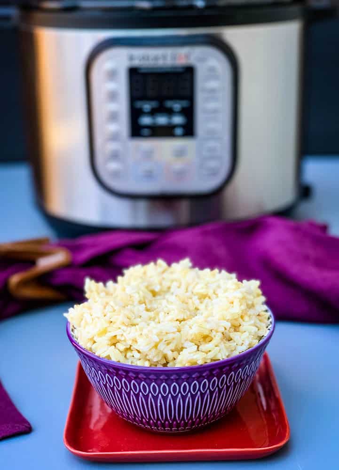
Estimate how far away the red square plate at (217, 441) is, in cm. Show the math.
Edge pixels: (64, 425), (286, 413)
Real span ~ 16.4 cm
Apparent span = sqrt((286 - 64)**2 + (425 - 413)**2) = 222 px
Focal length ~ 640 px
Distance from the camera = focal length * real span / apparent span = 640 * 16.4 / 222 = 47.3 cm
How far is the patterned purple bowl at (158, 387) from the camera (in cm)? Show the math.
Edge pixels: (67, 338), (274, 321)
Real span ~ 14.5 cm
Apparent span = sqrt((274 - 67)**2 + (338 - 321)**2) = 208 px
Distance from the camera = focal length * real span / apparent span = 640 * 14.5 / 208 = 44.6 cm
